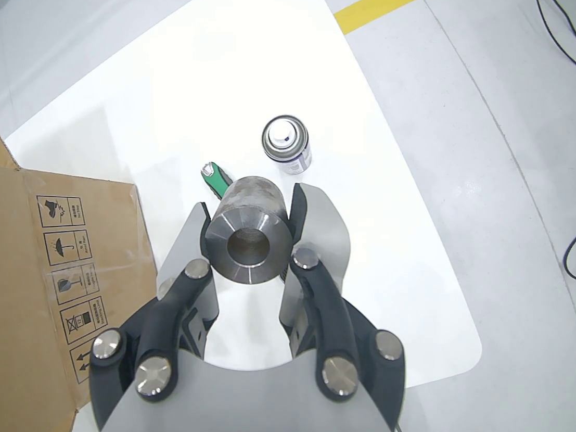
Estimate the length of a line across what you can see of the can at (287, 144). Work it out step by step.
Real span ≈ 4.4 cm
Edges: (262, 148), (309, 142)
Apparent span = √((309 − 262)² + (148 − 142)²) = 47 px
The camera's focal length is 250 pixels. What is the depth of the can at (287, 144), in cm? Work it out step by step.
Distance = focal length × real span / apparent span = 250 × 4.4 / 47 = 23.4 cm
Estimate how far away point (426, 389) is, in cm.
75.8
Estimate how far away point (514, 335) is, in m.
0.698
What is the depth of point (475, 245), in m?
0.745
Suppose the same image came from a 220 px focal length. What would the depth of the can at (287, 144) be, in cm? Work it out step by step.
Distance = focal length × real span / apparent span = 220 × 4.4 / 47 = 20.6 cm
